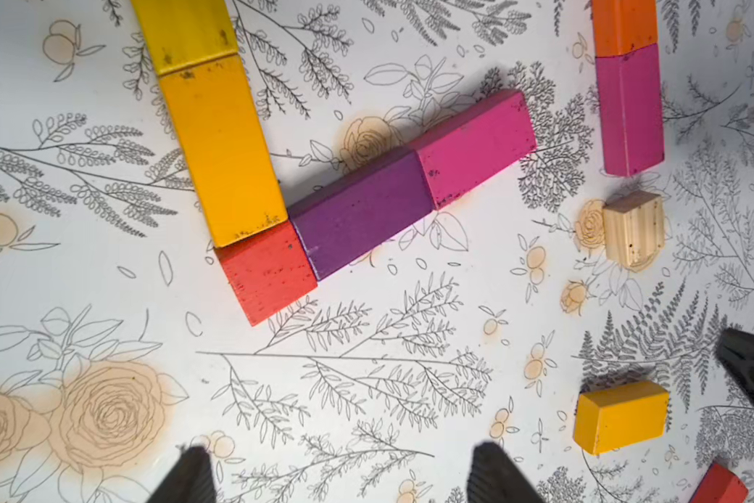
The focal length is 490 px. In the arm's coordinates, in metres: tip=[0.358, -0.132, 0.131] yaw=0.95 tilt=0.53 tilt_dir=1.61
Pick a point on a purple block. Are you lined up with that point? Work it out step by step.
Purple block: at (379, 199)
Going straight down, the gripper lands at: (217, 284)
Error right in the picture ≈ 0.065 m
Error up in the picture ≈ 0.030 m
Picture right, in the arm's axes = (cos(yaw), sin(yaw)) = (cos(0.95), sin(0.95)) = (0.582, 0.813)
Picture up, in the arm's axes = (-sin(yaw), cos(yaw)) = (-0.813, 0.582)
Move = error right × picture right + error up × picture up = 0.065 × (0.582, 0.813) + 0.030 × (-0.813, 0.582) = (0.013, 0.070) m
New position = tip + move = (0.358, -0.132) + (0.013, 0.070) = (0.371, -0.062) m
Length of the move = √(0.013² + 0.070²) = 0.071 m
Lined up (within 0.02 m)? 0.071 ≥ 0.02, so no
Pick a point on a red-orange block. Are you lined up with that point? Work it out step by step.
Red-orange block: at (267, 268)
Going straight down, the gripper lands at: (217, 284)
Error right in the picture ≈ 0.016 m
Error up in the picture ≈ 0.008 m
Picture right, in the arm's axes = (cos(yaw), sin(yaw)) = (cos(0.95), sin(0.95)) = (0.582, 0.813)
Picture up, in the arm's axes = (-sin(yaw), cos(yaw)) = (-0.813, 0.582)
Move = error right × picture right + error up × picture up = 0.016 × (0.582, 0.813) + 0.008 × (-0.813, 0.582) = (0.003, 0.018) m
New position = tip + move = (0.358, -0.132) + (0.003, 0.018) = (0.361, -0.114) m
Length of the move = √(0.003² + 0.018²) = 0.018 m
Lined up (within 0.02 m)? 0.018 < 0.02, so yes
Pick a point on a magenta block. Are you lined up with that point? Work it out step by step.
Magenta block: at (630, 75)
Going straight down, the gripper lands at: (217, 284)
Error right in the picture ≈ 0.205 m
Error up in the picture ≈ 0.080 m
Picture right, in the arm's axes = (cos(yaw), sin(yaw)) = (cos(0.95), sin(0.95)) = (0.582, 0.813)
Picture up, in the arm's axes = (-sin(yaw), cos(yaw)) = (-0.813, 0.582)
Move = error right × picture right + error up × picture up = 0.205 × (0.582, 0.813) + 0.080 × (-0.813, 0.582) = (0.054, 0.213) m
New position = tip + move = (0.358, -0.132) + (0.054, 0.213) = (0.412, 0.081) m
Length of the move = √(0.054² + 0.213²) = 0.220 m
Lined up (within 0.02 m)? 0.220 ≥ 0.02, so no
